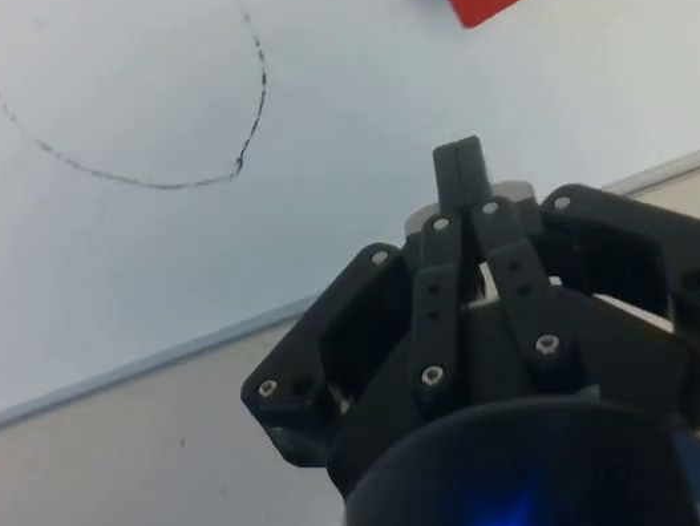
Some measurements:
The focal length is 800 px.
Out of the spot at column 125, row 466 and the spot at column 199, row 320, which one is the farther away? spot at column 125, row 466
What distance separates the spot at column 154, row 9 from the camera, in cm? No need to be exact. 39
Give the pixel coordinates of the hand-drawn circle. column 117, row 80
